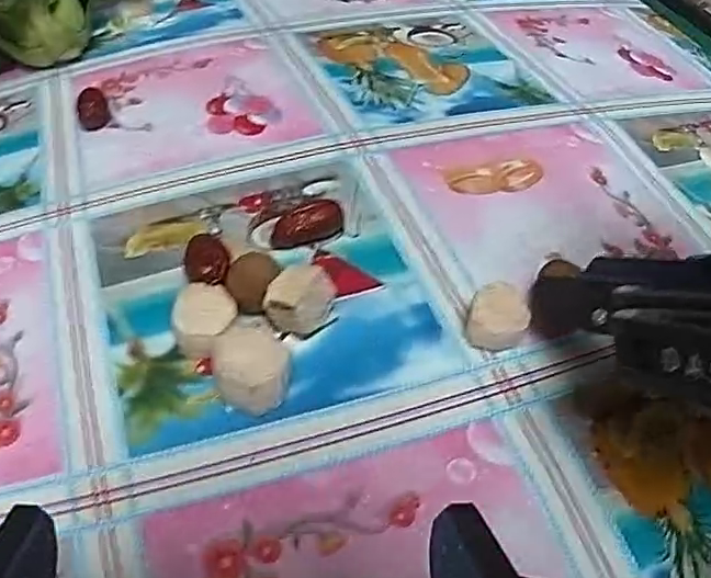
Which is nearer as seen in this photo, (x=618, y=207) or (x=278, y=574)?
(x=278, y=574)

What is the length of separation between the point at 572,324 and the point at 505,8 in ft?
1.091

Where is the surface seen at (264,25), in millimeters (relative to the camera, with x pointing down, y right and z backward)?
(-177, -55, -427)

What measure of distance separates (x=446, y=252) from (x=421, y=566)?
0.135 meters

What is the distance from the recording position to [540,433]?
0.224 metres

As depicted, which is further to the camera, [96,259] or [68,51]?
[68,51]

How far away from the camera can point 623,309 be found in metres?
0.191

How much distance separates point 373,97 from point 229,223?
5.02 inches

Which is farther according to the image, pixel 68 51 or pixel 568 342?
pixel 68 51

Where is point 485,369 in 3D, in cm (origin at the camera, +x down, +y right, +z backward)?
(2.8, 4.8, -24.2)

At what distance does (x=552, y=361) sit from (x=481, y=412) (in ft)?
0.127

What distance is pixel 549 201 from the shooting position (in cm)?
31.1

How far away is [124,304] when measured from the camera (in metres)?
0.254

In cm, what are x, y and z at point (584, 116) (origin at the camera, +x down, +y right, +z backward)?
(-10.0, 13.4, -36.7)

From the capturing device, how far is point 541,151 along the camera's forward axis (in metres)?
0.337

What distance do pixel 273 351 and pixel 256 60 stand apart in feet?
0.767

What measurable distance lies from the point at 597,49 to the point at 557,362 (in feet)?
0.947

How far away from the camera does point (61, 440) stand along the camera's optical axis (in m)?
0.211

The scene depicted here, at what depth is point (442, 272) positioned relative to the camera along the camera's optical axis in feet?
0.901

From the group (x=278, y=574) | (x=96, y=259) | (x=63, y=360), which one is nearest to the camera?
(x=278, y=574)

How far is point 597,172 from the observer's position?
33.0 centimetres

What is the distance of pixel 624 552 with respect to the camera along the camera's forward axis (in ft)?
0.637

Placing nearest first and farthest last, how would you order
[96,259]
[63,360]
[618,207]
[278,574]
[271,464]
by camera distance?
[278,574]
[271,464]
[63,360]
[96,259]
[618,207]
